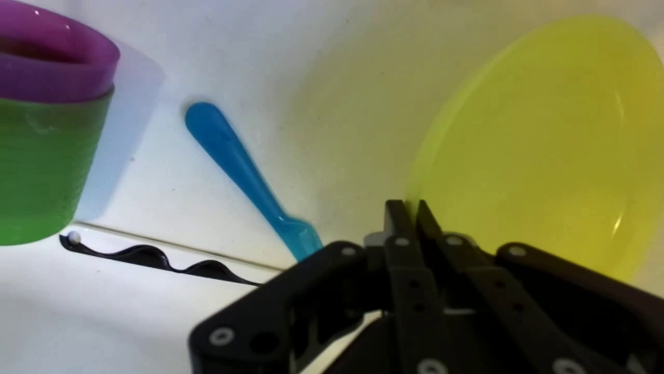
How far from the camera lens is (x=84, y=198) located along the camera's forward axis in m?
0.238

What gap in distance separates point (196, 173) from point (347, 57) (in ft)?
0.393

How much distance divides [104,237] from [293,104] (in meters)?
0.149

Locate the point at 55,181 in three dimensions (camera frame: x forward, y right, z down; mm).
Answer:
(183, -134, -3)

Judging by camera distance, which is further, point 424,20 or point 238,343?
point 424,20

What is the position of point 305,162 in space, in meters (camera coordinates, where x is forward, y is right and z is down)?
(0.255, -0.020, -0.018)

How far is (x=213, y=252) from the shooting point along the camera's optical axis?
0.878ft

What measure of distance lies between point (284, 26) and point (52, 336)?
25.8cm

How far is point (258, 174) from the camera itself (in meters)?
0.251

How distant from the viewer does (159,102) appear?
0.224 m

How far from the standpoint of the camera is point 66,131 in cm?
16.8

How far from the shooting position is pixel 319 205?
268mm

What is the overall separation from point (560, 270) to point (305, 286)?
7.4 cm

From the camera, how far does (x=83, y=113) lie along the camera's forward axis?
171 millimetres

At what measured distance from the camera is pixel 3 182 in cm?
16.8

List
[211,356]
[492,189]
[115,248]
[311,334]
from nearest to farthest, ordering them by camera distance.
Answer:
1. [211,356]
2. [311,334]
3. [492,189]
4. [115,248]

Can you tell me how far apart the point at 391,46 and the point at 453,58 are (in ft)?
0.137

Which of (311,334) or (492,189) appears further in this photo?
(492,189)

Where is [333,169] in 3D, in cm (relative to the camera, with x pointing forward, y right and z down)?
(26.0, -0.1, -1.3)

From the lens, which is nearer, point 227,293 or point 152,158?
point 152,158

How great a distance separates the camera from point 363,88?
9.50 inches

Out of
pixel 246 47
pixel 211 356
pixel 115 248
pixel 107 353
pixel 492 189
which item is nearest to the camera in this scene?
pixel 211 356

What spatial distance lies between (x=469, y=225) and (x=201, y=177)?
0.165m
